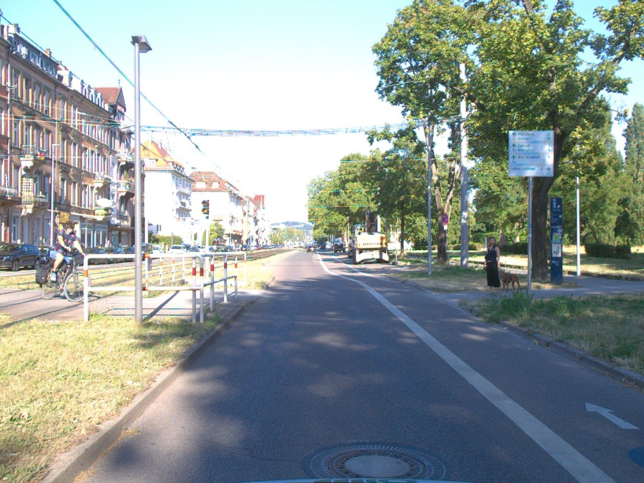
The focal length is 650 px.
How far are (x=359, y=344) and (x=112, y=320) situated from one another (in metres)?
4.25

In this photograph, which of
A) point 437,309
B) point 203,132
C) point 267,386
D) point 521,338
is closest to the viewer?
point 267,386

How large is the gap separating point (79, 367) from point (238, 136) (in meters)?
27.8

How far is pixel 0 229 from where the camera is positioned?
161ft

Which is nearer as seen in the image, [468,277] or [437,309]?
[437,309]

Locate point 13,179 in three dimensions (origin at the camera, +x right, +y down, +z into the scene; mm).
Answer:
(-23762, -4524, 50336)

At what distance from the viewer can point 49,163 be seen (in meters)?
57.4

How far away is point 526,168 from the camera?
14883mm

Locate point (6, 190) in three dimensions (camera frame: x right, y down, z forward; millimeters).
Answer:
(-23909, -3694, 49538)

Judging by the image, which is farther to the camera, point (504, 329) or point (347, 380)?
point (504, 329)

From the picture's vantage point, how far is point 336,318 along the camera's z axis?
13.5m

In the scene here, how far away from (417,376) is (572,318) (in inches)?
212

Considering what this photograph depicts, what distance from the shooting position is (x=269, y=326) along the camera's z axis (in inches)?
476

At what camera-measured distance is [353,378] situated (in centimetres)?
754

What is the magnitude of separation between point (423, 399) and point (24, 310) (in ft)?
33.5

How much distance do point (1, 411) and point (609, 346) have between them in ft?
25.5

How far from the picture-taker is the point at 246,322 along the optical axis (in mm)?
12601

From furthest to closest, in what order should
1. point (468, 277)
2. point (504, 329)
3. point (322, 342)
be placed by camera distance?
point (468, 277)
point (504, 329)
point (322, 342)

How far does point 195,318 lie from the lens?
11.1 metres

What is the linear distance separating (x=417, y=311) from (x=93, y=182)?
198 feet

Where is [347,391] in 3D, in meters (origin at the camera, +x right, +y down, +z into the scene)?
(0.26, 1.50, 6.80)

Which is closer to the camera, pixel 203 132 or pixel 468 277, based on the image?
pixel 468 277

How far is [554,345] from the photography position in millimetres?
10030
